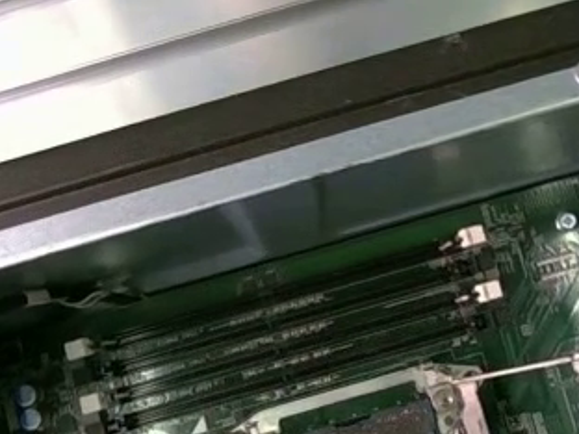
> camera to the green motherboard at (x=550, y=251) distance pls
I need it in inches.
11 in from the camera.
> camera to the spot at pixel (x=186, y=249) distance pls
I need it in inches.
9 in from the camera.
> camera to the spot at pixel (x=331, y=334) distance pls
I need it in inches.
11 in from the camera.
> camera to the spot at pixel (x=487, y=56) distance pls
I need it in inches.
5 in from the camera.
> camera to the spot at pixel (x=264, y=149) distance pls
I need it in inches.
5 in from the camera.
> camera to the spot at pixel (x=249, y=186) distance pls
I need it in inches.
5 in from the camera.
